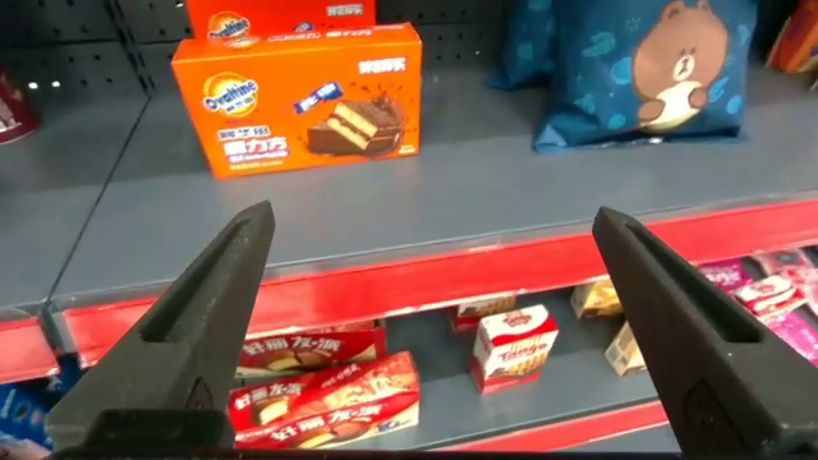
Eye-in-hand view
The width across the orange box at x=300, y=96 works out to 10.3cm.
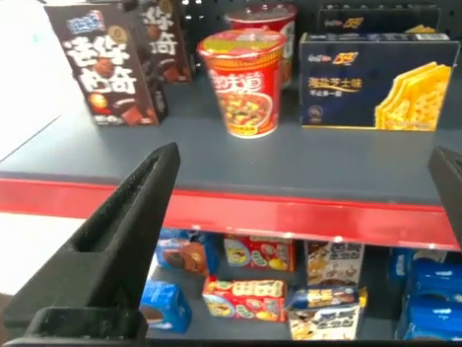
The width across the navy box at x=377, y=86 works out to 10.3cm.
